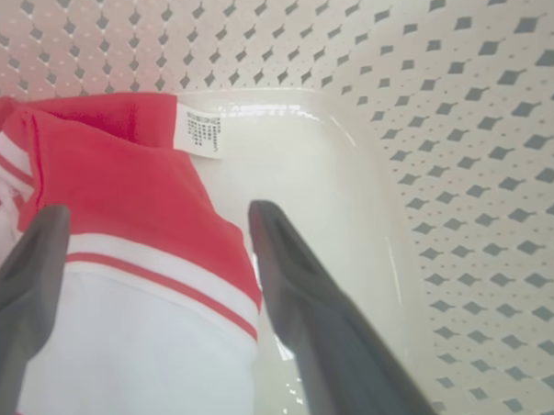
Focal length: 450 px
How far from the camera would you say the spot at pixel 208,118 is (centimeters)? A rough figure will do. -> 23
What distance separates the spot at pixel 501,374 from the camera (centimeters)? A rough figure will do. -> 20
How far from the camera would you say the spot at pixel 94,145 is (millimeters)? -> 146
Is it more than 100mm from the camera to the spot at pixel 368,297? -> yep
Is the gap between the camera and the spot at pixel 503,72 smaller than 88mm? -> nope
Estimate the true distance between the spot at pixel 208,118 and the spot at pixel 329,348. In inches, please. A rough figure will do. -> 7
